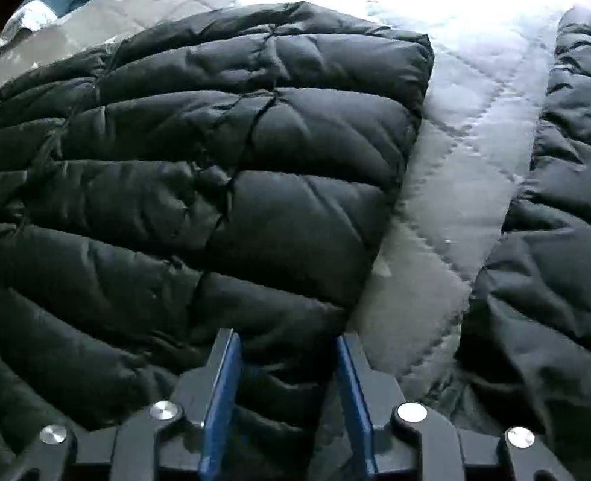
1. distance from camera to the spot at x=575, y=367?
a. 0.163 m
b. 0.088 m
b.
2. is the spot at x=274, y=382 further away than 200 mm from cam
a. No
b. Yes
a.
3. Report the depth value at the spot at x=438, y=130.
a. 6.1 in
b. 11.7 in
a.
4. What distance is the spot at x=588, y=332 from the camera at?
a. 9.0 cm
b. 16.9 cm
a.
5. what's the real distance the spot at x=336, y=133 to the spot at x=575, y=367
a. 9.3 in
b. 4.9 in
b.
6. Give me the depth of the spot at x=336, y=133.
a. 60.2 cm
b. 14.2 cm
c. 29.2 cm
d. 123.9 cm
b.
